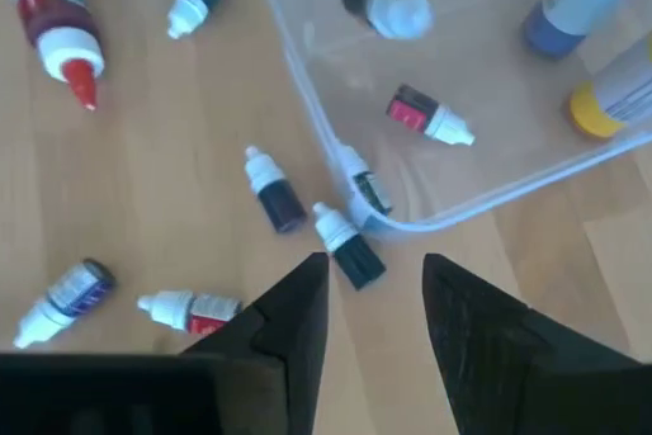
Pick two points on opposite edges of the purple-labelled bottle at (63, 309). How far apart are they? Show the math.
Physical size ≈ 1.8 cm
Endpoints: (47, 292), (74, 321)
Size in pixels = √((74 − 47)² + (321 − 292)²) = 40 px
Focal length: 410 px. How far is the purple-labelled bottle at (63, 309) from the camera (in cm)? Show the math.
Depth = focal length × physical size / size in pixels = 410 × 1.8 / 40 = 18.4 cm
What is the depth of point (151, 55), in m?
0.240
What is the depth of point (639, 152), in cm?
24.3
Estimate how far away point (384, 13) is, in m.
0.138
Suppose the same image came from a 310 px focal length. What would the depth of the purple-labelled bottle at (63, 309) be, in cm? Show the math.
Depth = focal length × physical size / size in pixels = 310 × 1.8 / 40 = 13.9 cm
